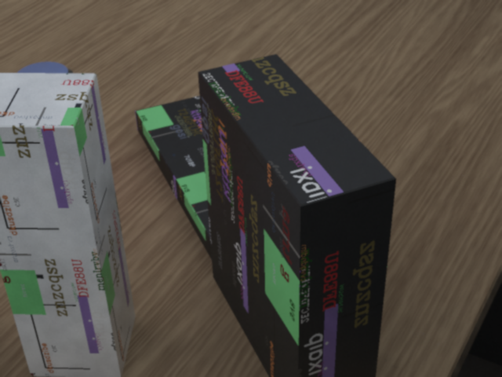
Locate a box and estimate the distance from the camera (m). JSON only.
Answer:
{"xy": [294, 221], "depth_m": 0.459}

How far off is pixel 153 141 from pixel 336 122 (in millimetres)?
333

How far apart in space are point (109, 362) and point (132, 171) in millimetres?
262

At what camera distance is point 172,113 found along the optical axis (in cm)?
84.6

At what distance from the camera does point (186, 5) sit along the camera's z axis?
43.96 inches

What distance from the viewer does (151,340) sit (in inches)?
24.85

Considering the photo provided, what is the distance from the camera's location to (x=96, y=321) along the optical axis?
56.5 centimetres

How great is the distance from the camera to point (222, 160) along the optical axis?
0.566 m

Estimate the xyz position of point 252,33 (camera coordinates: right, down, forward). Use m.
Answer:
(0.003, -0.200, 1.043)

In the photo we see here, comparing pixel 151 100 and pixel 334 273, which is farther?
pixel 151 100

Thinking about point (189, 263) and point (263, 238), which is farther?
point (189, 263)

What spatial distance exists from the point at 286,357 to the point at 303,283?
85 millimetres

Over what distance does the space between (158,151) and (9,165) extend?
0.316 metres

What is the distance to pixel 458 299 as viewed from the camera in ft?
2.158

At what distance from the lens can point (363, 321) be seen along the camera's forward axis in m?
0.525

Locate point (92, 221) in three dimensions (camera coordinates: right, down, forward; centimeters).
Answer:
(-10.0, 2.1, 51.1)

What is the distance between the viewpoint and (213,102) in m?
0.548

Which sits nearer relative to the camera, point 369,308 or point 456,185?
point 369,308
